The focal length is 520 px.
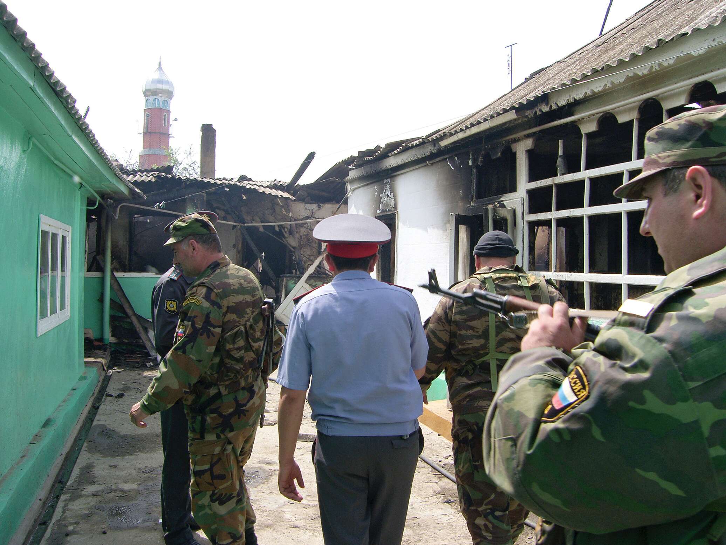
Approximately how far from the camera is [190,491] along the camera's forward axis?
281 cm

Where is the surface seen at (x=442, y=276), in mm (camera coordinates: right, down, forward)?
(1003, 46, 6578)

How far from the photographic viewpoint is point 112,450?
5.13m

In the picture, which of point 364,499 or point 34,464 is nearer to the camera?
point 364,499

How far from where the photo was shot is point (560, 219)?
5.13 metres

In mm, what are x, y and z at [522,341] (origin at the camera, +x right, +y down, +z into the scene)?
(378, 164, 1230)

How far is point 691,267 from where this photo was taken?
1010 mm

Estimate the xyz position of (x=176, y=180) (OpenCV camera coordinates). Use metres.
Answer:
(-4.21, -2.07, 11.73)

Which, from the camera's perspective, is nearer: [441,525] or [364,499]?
[364,499]

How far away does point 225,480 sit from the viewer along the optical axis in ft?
8.95

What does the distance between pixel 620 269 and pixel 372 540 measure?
539 centimetres

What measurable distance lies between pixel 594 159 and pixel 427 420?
11.6 ft

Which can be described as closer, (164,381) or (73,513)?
(164,381)

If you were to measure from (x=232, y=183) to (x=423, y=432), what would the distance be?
8.46 meters

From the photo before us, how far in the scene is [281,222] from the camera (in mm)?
13141

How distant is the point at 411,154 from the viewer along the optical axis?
7234 millimetres

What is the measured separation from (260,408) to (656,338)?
2.44 m

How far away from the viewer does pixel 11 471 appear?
3.59m

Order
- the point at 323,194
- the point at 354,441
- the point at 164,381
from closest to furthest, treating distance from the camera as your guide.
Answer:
1. the point at 354,441
2. the point at 164,381
3. the point at 323,194

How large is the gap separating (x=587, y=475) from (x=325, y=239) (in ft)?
4.85

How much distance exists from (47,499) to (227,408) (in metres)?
2.35

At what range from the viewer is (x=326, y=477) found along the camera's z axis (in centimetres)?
210

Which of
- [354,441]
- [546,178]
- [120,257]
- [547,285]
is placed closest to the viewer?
[354,441]
